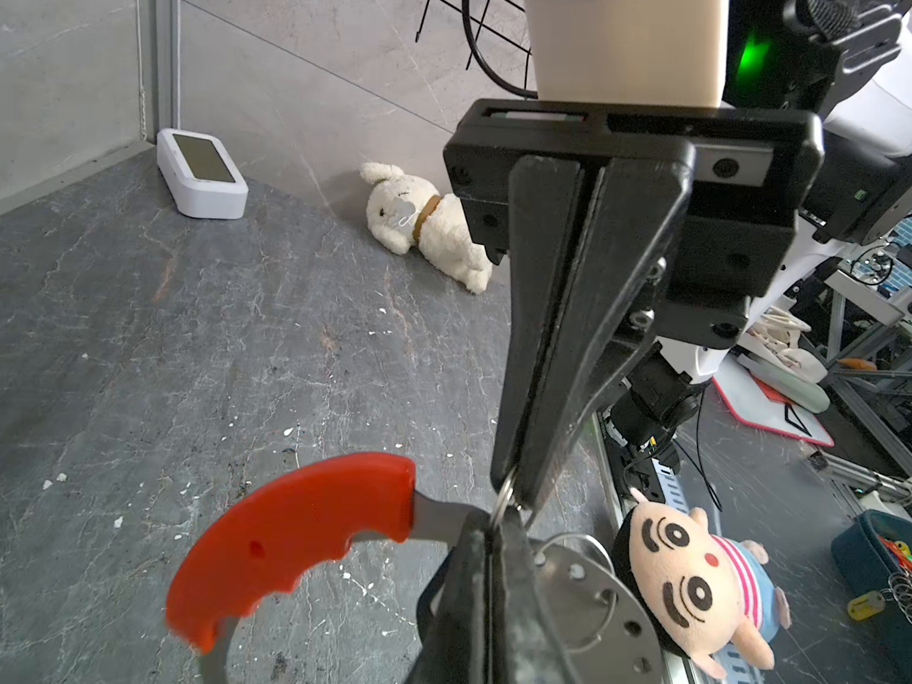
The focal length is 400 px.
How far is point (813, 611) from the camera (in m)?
0.50
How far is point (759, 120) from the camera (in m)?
0.09
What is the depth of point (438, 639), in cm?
6.3
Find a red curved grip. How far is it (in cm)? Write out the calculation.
Position in the image: (293, 526)
Endpoints: (259, 488), (306, 570)
Span in the image = sqrt((306 - 259)^2 + (570 - 488)^2) = 95 px
True span: about 2.1 cm
Distance from the camera = focal length * true span / span in the image = 400 * 2.1 / 95 = 8.8 cm
